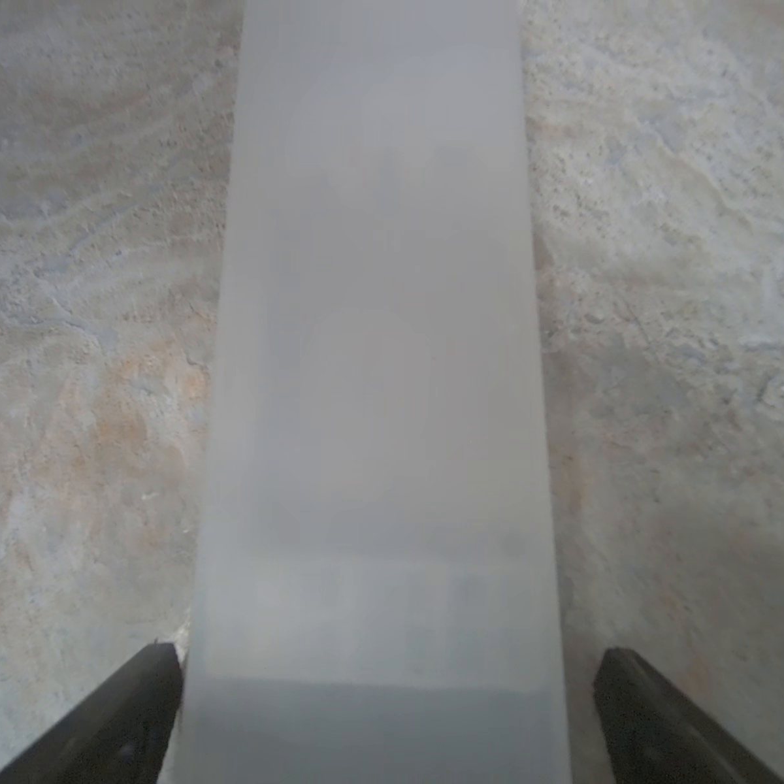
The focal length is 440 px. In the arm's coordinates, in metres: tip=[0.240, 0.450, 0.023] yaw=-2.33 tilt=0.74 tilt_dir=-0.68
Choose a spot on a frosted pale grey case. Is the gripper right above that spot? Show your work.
Frosted pale grey case: at (349, 344)
Where the gripper would land: (393, 648)
Error right in the picture ≈ -0.011 m
Error up in the picture ≈ 0.067 m
Picture right, in the arm's axes = (cos(yaw), sin(yaw)) = (cos(-2.33), sin(-2.33)) = (-0.688, -0.725)
Picture up, in the arm's axes = (-sin(yaw), cos(yaw)) = (0.725, -0.688)
Move = error right * picture right + error up * picture up = -0.011 * (-0.688, -0.725) + 0.067 * (0.725, -0.688) = (0.056, -0.038) m
Goal = tip + move = (0.240, 0.450) + (0.056, -0.038) = (0.296, 0.412) m
Length of the move = sqrt(0.056^2 + (-0.038)^2) = 0.068 m
Lined up (within 0.02 m)? 0.068 >= 0.02, so no
